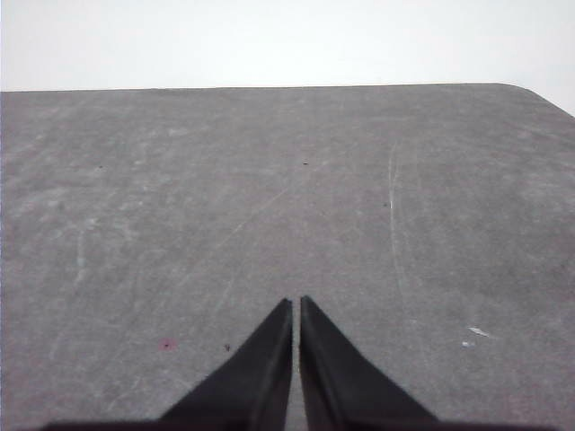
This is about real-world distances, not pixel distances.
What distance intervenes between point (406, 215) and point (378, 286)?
10.0 centimetres

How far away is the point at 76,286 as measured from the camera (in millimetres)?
294

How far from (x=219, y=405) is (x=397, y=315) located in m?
0.22

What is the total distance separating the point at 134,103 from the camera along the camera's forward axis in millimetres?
630

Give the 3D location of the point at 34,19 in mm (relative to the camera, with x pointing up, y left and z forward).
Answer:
(301, 401, 624)

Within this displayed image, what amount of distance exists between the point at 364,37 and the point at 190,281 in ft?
1.71

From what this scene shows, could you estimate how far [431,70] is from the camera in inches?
26.88

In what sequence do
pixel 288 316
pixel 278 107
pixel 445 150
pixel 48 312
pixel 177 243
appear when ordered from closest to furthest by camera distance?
1. pixel 288 316
2. pixel 48 312
3. pixel 177 243
4. pixel 445 150
5. pixel 278 107

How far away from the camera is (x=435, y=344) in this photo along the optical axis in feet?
0.82

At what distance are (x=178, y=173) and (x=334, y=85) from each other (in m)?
0.37

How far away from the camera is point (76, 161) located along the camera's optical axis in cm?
46.3

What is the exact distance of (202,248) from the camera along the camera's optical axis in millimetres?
330

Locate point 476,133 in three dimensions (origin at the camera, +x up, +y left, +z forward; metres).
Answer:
(0.104, -0.231, 0.521)

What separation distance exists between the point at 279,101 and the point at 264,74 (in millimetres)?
74

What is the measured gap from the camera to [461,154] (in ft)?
1.54

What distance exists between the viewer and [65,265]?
31.3 centimetres

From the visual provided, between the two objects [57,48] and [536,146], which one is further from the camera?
[57,48]

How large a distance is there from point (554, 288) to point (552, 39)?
550 millimetres

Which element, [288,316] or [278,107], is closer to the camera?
[288,316]

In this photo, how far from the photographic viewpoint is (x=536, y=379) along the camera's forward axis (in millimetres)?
230

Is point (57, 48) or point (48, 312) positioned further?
point (57, 48)

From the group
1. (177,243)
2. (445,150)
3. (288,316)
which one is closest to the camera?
(288,316)

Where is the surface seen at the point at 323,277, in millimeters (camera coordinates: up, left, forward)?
(-47, -21, 300)
